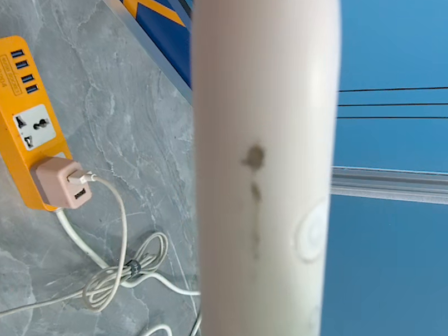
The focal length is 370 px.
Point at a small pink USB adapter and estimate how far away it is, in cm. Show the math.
Pixel: (59, 180)
Endpoints: (50, 157), (76, 208)
Apparent size = √((76 - 50)² + (208 - 157)²) = 57 px
True size ≈ 5.1 cm
Depth = focal length × true size / apparent size = 370 × 5.1 / 57 = 33.1 cm
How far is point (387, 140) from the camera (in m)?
0.677
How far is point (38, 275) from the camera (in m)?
0.407
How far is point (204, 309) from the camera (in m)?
0.068
